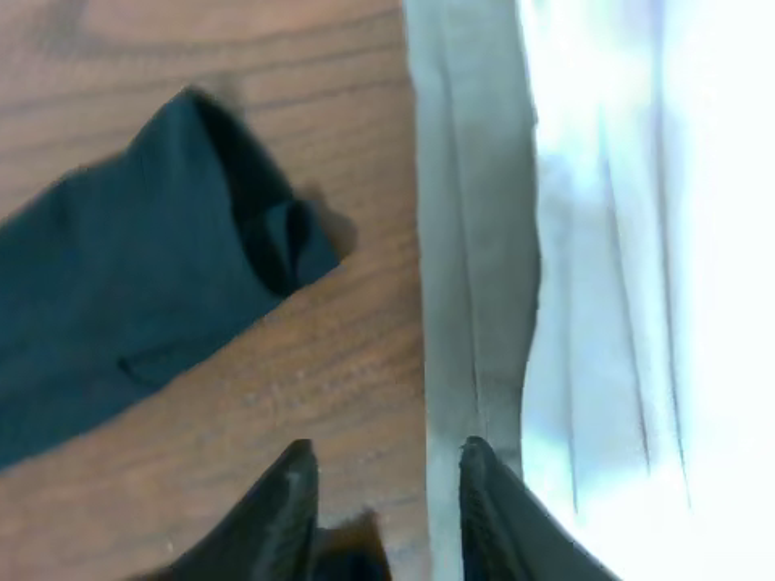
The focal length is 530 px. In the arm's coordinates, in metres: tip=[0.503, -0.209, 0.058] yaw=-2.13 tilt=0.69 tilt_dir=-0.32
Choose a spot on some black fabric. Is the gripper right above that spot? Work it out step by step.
Black fabric: pixel (168, 242)
Where the gripper would land: (426, 456)
Error right in the picture ≈ -0.084 m
Error up in the picture ≈ 0.067 m
Picture right, in the arm's axes = (cos(yaw), sin(yaw)) = (cos(-2.13), sin(-2.13)) = (-0.531, -0.848)
Picture up, in the arm's axes = (-sin(yaw), cos(yaw)) = (0.848, -0.531)
Move = error right · picture right + error up · picture up = -0.084 · (-0.531, -0.848) + 0.067 · (0.848, -0.531) = (0.101, 0.036) m
Target = tip + move = (0.503, -0.209) + (0.101, 0.036) = (0.604, -0.173) m
Length of the move = √(0.101² + 0.036²) = 0.107 m
Lined up (within 0.02 m)? 0.107 ≥ 0.02, so no
